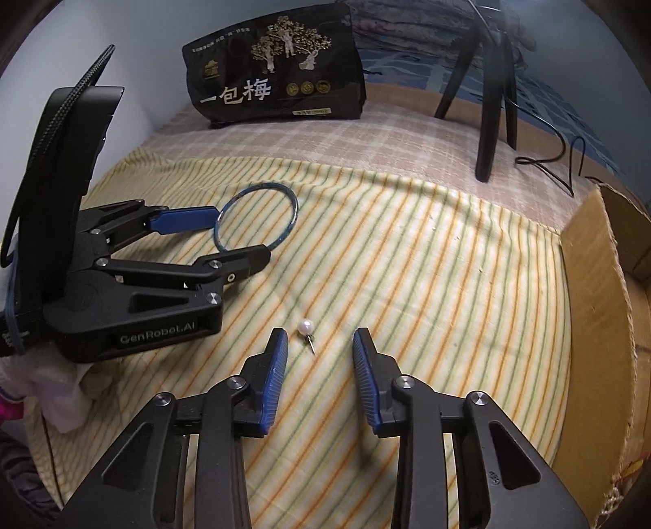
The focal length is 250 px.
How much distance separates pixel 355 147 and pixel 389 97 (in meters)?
0.162

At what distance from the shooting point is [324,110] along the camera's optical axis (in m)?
0.251

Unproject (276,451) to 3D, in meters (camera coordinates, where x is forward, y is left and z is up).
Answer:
(0.097, 0.021, -0.087)

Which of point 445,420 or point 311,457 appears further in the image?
point 311,457

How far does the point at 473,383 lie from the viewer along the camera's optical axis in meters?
0.100

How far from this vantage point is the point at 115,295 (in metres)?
0.075

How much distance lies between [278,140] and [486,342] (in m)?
0.262

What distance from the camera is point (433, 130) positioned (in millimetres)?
227

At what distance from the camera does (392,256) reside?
0.146 metres

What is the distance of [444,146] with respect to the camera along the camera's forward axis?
20.8 cm

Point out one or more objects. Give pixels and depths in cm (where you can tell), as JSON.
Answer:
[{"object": "small pearl stud earring", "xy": [306, 328], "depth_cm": 12.8}, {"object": "open cardboard box", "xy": [590, 293]}]

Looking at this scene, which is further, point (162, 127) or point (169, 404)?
point (162, 127)

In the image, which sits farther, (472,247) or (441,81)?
(441,81)

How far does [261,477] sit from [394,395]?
0.084 m

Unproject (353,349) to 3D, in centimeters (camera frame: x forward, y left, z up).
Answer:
(11.6, -1.6, -3.8)

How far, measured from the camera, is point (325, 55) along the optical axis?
196 millimetres

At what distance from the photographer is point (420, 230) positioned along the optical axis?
5.95 inches

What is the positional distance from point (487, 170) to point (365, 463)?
0.243 m
